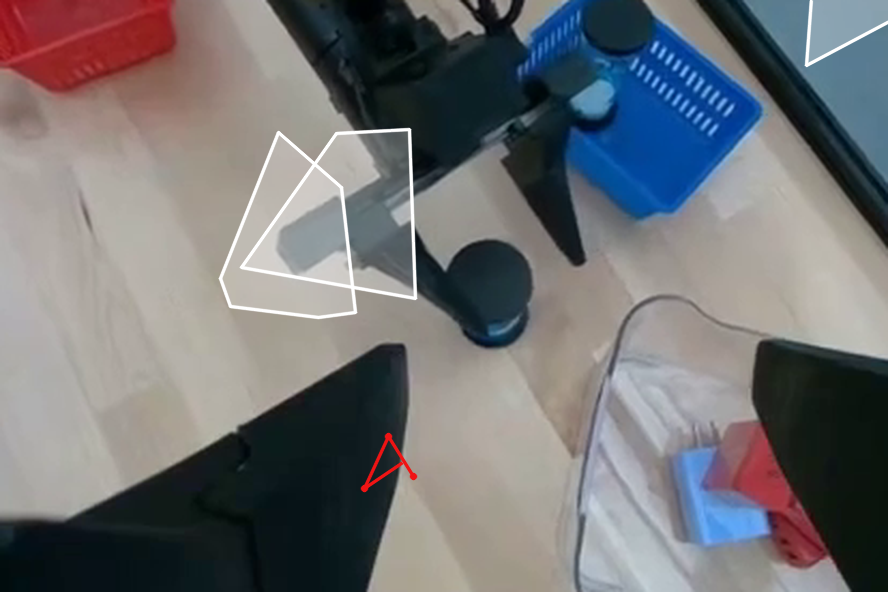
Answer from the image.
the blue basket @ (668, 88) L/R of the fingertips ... right
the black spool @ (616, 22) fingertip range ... 36.3 centimetres
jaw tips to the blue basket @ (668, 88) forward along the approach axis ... 43.9 centimetres
